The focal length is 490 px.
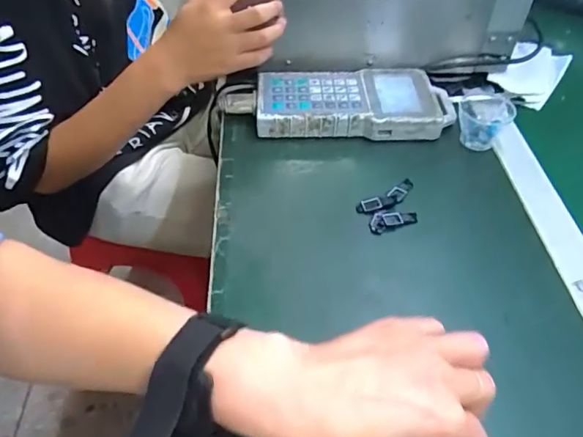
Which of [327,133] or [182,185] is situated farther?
[182,185]

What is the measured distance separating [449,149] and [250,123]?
225mm

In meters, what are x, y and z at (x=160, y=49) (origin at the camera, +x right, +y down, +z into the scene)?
(-0.146, -0.187, 0.544)

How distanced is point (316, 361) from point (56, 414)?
995 millimetres

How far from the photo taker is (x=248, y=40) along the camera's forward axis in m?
0.53

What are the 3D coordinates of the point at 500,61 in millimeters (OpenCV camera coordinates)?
(256, -192, 600)

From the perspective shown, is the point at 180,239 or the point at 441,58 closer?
the point at 441,58

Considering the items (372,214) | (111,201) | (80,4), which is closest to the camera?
(372,214)

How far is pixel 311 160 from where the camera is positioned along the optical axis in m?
0.52

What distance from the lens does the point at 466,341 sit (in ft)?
0.92

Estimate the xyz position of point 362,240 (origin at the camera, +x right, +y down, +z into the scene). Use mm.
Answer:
(64, 20, 448)

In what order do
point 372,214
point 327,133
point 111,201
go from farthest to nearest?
point 111,201 → point 327,133 → point 372,214

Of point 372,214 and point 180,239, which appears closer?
point 372,214

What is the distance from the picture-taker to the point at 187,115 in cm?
81.0

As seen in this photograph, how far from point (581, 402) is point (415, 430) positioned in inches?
7.17

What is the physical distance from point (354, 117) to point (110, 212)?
37.5 cm

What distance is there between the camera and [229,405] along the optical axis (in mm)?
245

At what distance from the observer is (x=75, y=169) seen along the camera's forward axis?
0.63 metres

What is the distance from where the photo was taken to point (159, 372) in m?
0.25

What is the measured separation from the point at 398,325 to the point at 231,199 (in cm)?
24.5

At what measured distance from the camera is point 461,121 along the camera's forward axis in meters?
0.53

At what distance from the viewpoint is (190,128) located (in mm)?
824

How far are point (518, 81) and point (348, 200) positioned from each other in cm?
33.4
